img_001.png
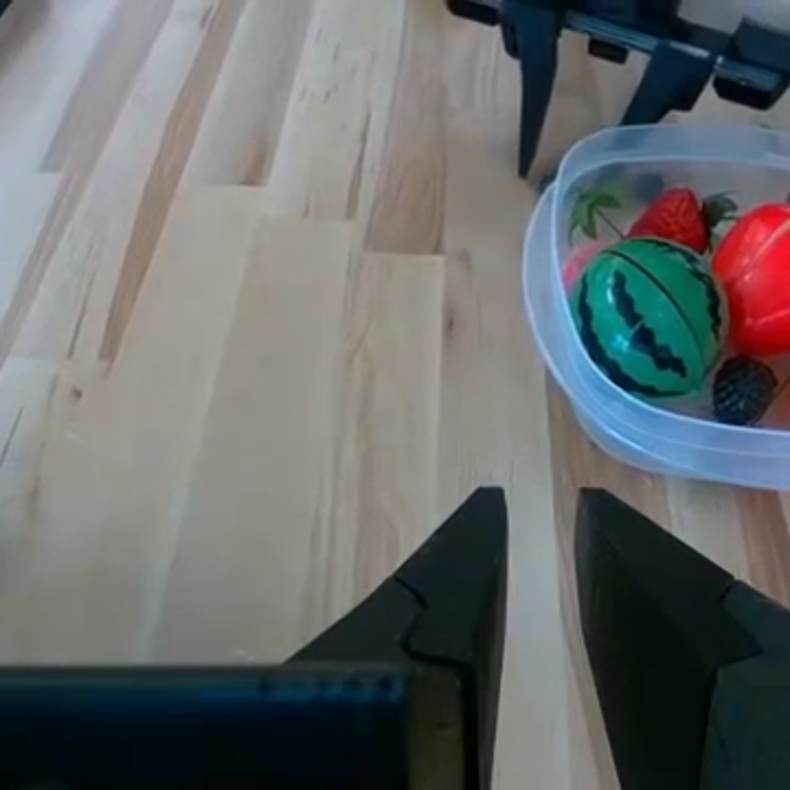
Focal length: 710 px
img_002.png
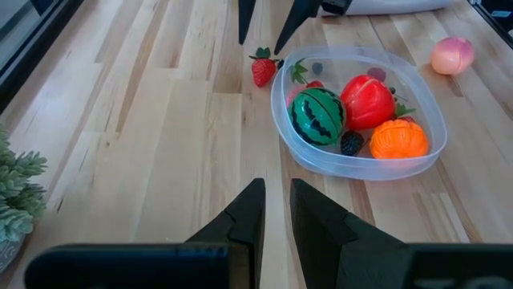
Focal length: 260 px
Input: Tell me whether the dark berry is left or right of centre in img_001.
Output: Right
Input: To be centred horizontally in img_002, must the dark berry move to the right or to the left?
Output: Left
